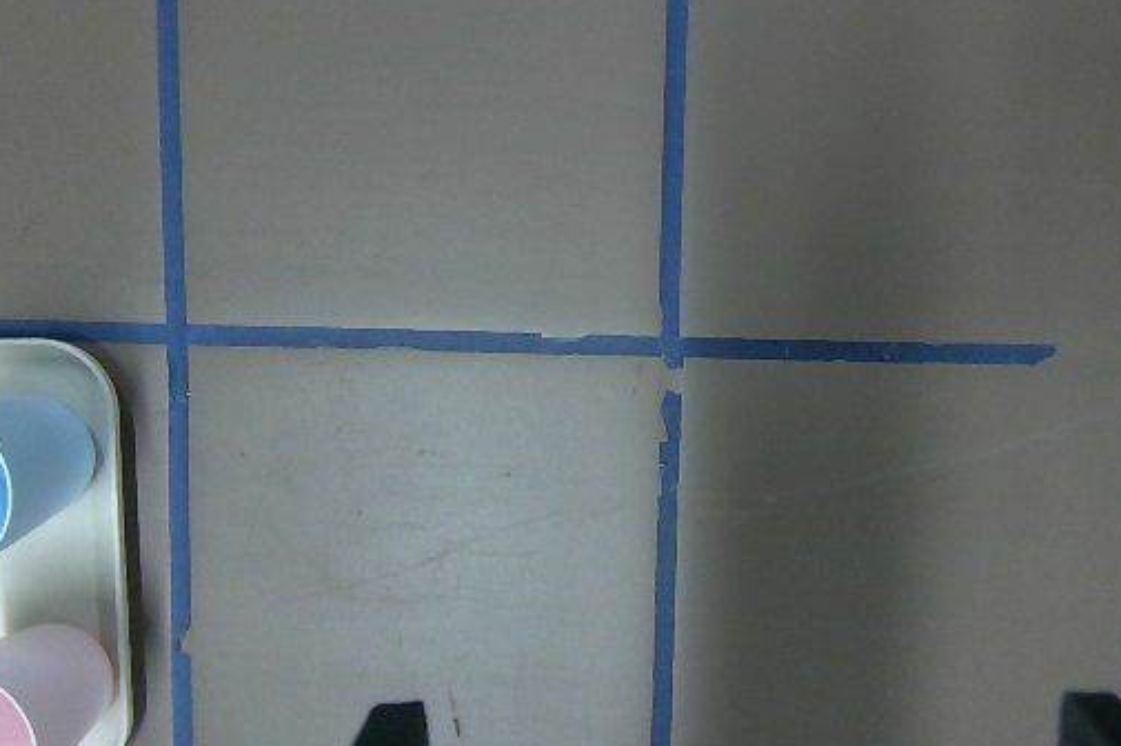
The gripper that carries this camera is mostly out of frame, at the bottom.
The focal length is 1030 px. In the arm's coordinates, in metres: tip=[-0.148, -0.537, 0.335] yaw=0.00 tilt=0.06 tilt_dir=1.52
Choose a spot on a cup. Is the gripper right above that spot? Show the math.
Cup: pixel (23, 696)
Where the gripper would land: (688, 430)
Offset right in the picture ≈ -0.285 m
Offset up in the picture ≈ -0.098 m
Picture right, in the arm's axes = (cos(yaw), sin(yaw)) = (cos(0.00), sin(0.00)) = (1.000, 0.000)
Picture up, in the arm's axes = (-sin(yaw), cos(yaw)) = (0.000, 1.000)
Move = offset right * picture right + offset up * picture up = -0.285 * (1.000, 0.000) + (-0.098) * (0.000, 1.000) = (-0.285, -0.098) m
New position = tip + move = (-0.148, -0.537) + (-0.285, -0.098) = (-0.433, -0.635) m
Length of the move = sqrt((-0.285)^2 + (-0.098)^2) = 0.301 m
Lined up (within 0.02 m)? 0.301 >= 0.02, so no
